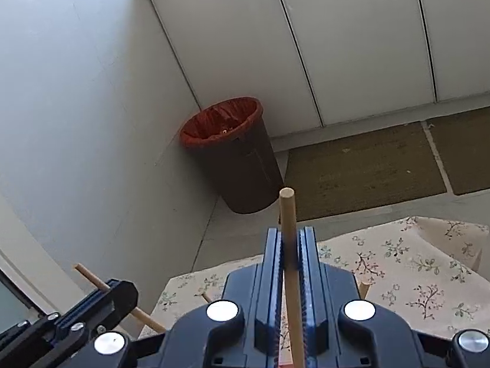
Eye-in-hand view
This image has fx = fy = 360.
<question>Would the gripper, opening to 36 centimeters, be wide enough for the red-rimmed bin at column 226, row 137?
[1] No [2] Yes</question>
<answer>2</answer>
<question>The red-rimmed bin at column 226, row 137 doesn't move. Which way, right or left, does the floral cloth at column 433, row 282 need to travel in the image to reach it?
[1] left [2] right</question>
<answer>1</answer>
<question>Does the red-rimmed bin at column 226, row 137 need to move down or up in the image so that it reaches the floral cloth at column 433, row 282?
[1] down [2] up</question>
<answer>1</answer>
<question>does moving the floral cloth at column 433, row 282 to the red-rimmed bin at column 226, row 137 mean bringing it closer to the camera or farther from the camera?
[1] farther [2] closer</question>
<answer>1</answer>
